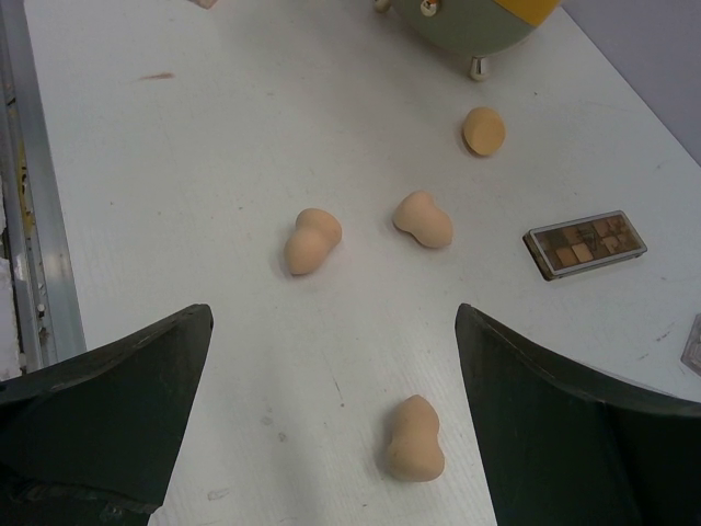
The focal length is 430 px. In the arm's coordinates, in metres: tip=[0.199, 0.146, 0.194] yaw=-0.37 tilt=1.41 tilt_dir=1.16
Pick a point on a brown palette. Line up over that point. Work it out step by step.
Brown palette: at (565, 249)
Going straight down, the gripper lands at: (282, 415)
Offset right in the image ~ 0.261 m
Offset up in the image ~ 0.166 m
Image right, in the arm's axes = (cos(yaw), sin(yaw)) = (cos(-0.37), sin(-0.37)) = (0.932, -0.362)
Image up, in the arm's axes = (-sin(yaw), cos(yaw)) = (0.362, 0.932)
Move = offset right * image right + offset up * image up = 0.261 * (0.932, -0.362) + 0.166 * (0.362, 0.932) = (0.303, 0.060) m
New position = tip + move = (0.199, 0.146) + (0.303, 0.060) = (0.502, 0.206) m
Distance to move = sqrt(0.303**2 + 0.060**2) = 0.309 m
Lined up before the move (within 0.02 m)? 0.309 >= 0.02, so no
